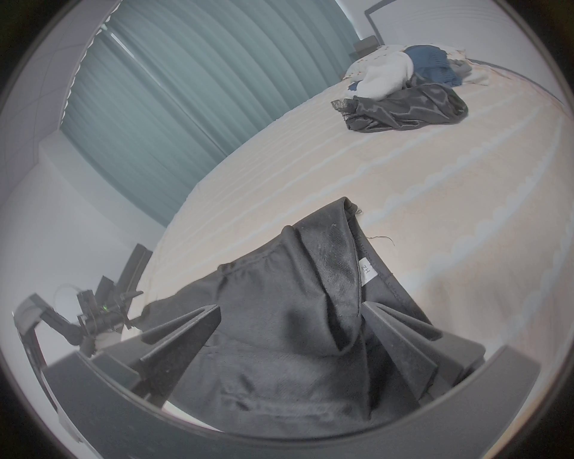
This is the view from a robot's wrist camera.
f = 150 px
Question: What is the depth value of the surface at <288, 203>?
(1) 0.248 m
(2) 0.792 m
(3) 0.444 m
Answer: (1) 0.248 m

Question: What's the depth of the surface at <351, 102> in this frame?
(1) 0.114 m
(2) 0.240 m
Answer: (2) 0.240 m

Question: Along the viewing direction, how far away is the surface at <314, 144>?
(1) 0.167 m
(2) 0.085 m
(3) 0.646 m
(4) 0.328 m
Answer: (4) 0.328 m

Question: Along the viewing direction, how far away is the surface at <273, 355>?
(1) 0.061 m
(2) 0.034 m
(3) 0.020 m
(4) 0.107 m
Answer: (4) 0.107 m

